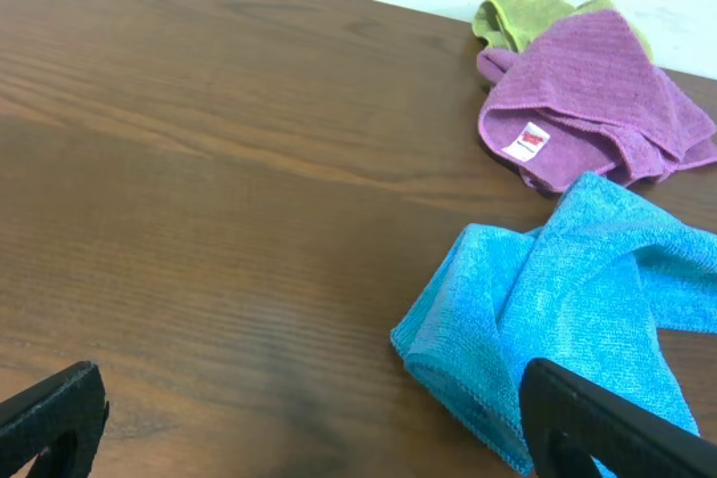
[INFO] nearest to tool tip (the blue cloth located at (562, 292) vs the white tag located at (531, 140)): the blue cloth
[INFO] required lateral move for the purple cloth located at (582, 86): right
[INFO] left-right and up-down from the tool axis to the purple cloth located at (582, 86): right by 21.5 cm / up by 3.9 cm
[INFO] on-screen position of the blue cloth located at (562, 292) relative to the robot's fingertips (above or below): above
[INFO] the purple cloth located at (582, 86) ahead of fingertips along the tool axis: 28.3 cm
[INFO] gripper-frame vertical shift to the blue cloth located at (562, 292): down by 4.2 cm
